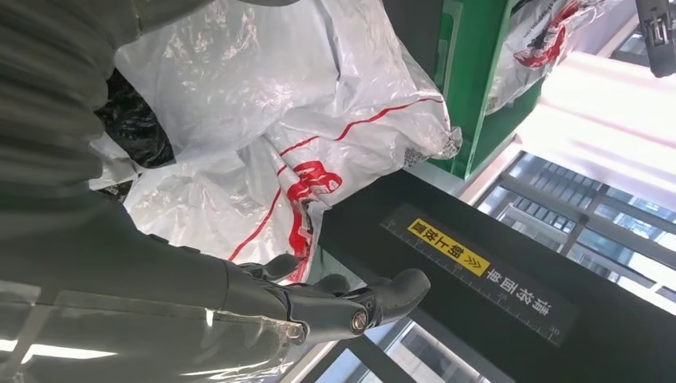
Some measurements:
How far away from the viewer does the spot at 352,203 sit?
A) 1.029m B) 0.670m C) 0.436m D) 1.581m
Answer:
C)
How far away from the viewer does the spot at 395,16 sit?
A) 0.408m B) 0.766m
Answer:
A)
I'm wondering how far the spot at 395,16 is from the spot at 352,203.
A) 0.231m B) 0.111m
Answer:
A)
